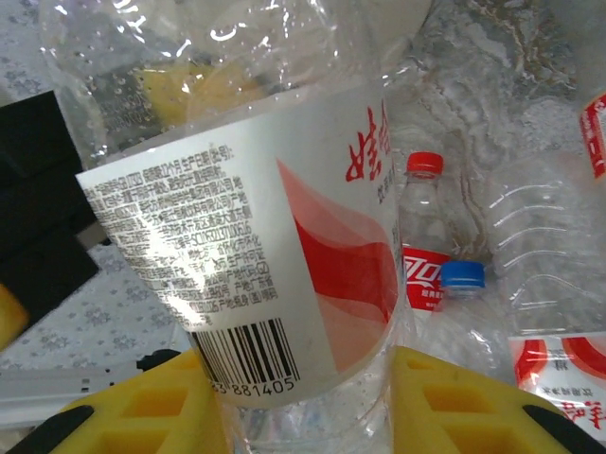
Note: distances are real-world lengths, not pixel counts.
[request] Calculate the distance from point column 192, row 85 to point column 209, row 102.
[reply] Roughly 0.004 m.
[request] Calculate the distance from point column 356, row 216 to point column 552, row 321.
[reply] Roughly 0.188 m.
[request] Calculate the distance from point column 219, row 153 to point column 506, row 75.
[reply] Roughly 0.336 m.
